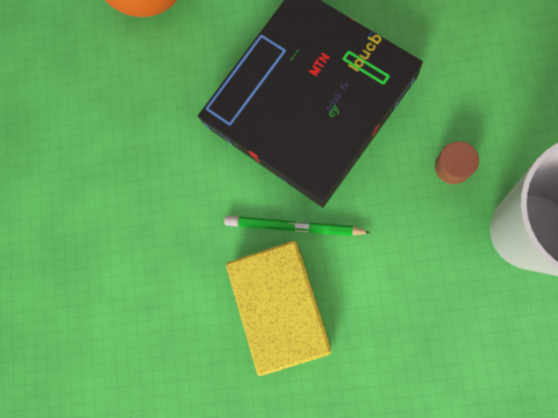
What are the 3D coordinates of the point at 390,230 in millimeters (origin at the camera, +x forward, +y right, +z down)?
(412, 90, 17)

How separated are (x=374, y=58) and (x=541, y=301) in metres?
0.228

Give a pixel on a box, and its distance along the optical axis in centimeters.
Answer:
[310,96], 40.6 centimeters

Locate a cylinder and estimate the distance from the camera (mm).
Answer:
(457, 163), 392 mm

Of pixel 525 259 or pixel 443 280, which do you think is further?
pixel 443 280

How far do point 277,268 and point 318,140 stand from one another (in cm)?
10.5

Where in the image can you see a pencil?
(293, 225)

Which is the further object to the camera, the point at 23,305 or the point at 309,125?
the point at 23,305

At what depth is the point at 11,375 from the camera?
431mm

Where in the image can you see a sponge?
(278,308)

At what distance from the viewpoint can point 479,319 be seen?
39.3 centimetres

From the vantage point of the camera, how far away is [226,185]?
435 mm

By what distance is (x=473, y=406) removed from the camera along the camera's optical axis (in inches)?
15.09

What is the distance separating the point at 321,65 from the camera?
1.342 ft

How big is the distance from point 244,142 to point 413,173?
0.140 m

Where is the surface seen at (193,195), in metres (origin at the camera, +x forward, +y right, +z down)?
(0.437, -0.074, -0.012)

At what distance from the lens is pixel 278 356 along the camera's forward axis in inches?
15.07

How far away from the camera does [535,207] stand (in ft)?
1.303

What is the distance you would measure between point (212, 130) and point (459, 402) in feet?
0.960

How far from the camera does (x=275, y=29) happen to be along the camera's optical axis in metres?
0.419

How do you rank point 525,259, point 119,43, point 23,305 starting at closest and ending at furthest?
point 525,259, point 23,305, point 119,43
